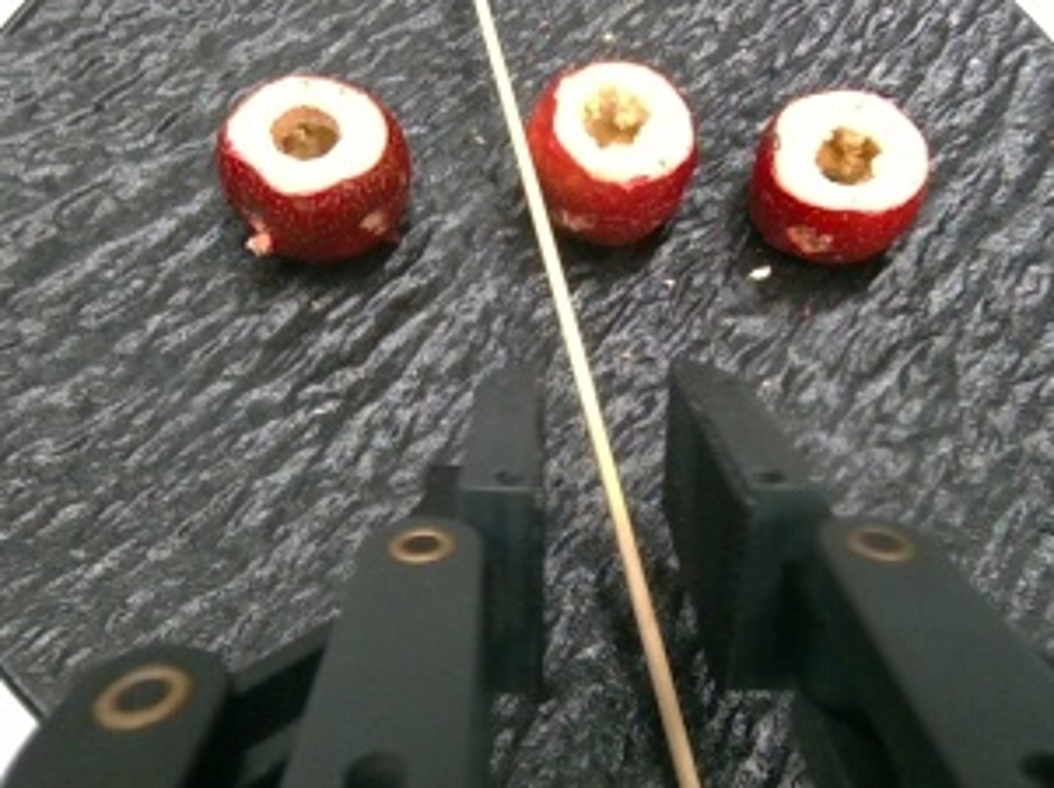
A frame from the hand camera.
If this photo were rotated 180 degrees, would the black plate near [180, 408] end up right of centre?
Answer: yes
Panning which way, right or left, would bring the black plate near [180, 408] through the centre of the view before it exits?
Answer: left
